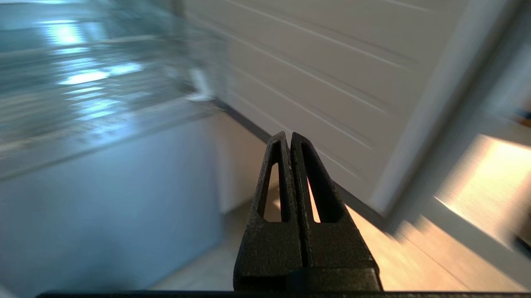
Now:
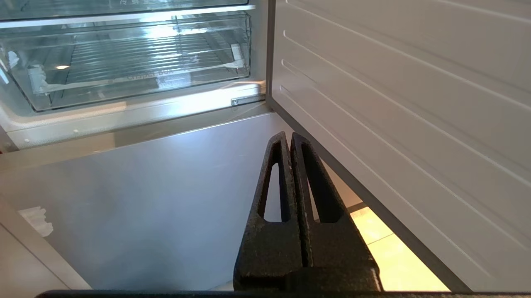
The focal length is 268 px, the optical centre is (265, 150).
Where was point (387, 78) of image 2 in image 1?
[266, 37]
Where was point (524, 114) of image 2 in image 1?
[342, 45]
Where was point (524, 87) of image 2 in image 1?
[338, 26]
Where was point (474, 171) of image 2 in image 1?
[328, 93]
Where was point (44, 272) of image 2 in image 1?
out of view
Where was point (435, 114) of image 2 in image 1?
[300, 58]
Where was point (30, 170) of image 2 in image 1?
out of view
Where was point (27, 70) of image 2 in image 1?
out of view
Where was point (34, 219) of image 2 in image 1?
out of view
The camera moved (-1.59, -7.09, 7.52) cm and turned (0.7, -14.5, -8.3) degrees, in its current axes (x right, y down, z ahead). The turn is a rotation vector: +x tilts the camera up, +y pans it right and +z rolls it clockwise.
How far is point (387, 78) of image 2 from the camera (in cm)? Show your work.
Same point in image 1: (266, 37)
Lens distortion: small
Corrected for the turn = (266, 37) rotated by (-0.7, 14.5, 8.3) degrees = (352, 43)
Shift in x = 352 - 387 = -35 px
Pixels from centre = 352 - 265 = 87 px
Depth = (focal length * move right - pixels from centre * move ahead) / shift = (268 * (-1.59) - 87 * 7.52) / (-35) = (-426.12 - 654.24) / (-35) = -1080.36 / (-35) = 30.9 cm
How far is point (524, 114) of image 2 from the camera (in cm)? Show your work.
Same point in image 1: (342, 45)
Lens distortion: small
Corrected for the turn = (342, 45) rotated by (-0.7, 14.5, 8.3) degrees = (439, 55)
Shift in x = 439 - 524 = -85 px
Pixels from centre = 439 - 265 = 174 px
Depth = (focal length * move right - pixels from centre * move ahead) / shift = (268 * (-1.59) - 174 * 7.52) / (-85) = (-426.12 - 1308.48) / (-85) = -1734.6 / (-85) = 20.4 cm
